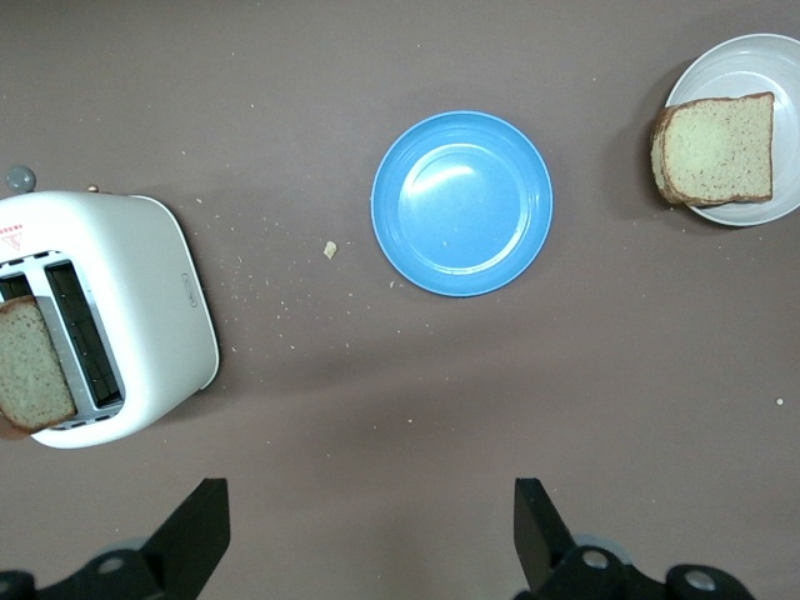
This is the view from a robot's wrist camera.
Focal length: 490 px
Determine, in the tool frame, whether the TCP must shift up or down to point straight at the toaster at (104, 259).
up
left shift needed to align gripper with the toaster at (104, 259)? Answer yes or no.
Yes.
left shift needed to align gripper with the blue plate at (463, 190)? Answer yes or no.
No.
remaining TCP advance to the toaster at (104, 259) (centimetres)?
24.4
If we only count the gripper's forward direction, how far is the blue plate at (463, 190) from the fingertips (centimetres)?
38.8
